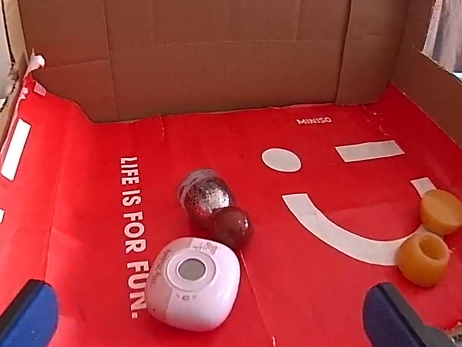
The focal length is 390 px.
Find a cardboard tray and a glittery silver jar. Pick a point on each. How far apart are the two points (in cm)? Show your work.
Cardboard tray: at (150, 40), depth: about 30.3 cm
Glittery silver jar: at (202, 193), depth: about 23.4 cm
Gap in the image plane: about 13.0 cm
Depth gap = 30.3 - 23.4 = 6.9 cm
Total distance = sqrt(gap in the image plane^2 + depth gap^2) = sqrt(13.0^2 + 6.9^2) = 14.7 cm
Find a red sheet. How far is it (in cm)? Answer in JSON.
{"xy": [70, 219], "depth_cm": 23.4}
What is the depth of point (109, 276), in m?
0.21
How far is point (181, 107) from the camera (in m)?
0.35
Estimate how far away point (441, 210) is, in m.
0.24
